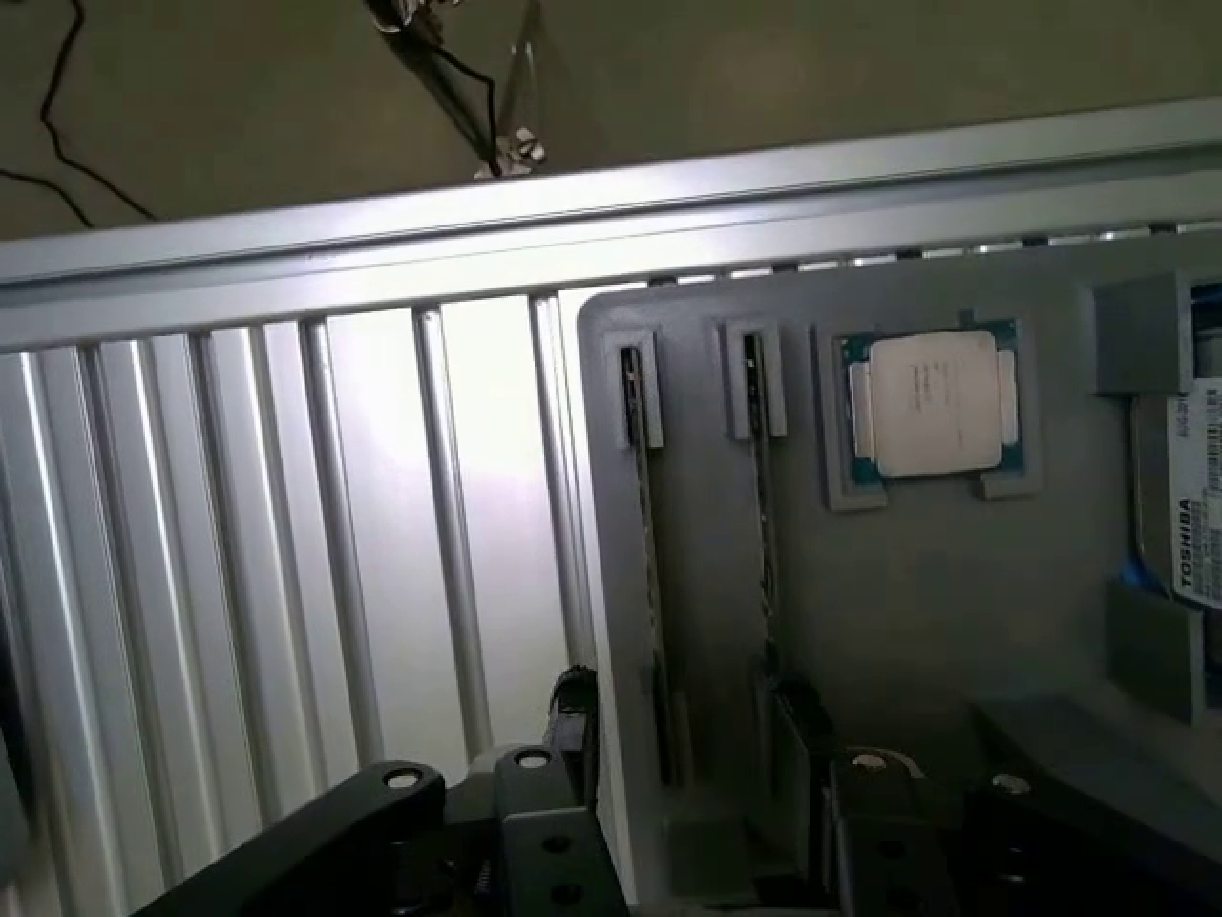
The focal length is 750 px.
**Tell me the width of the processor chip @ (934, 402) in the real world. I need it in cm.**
Best guess: 4.9cm.

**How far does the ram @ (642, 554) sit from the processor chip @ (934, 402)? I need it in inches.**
Roughly 3.9in.

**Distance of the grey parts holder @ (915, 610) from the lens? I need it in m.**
0.241m.

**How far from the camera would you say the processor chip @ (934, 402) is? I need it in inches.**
I'd say 8.8in.

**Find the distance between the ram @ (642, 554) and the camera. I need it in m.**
It's about 0.240m away.

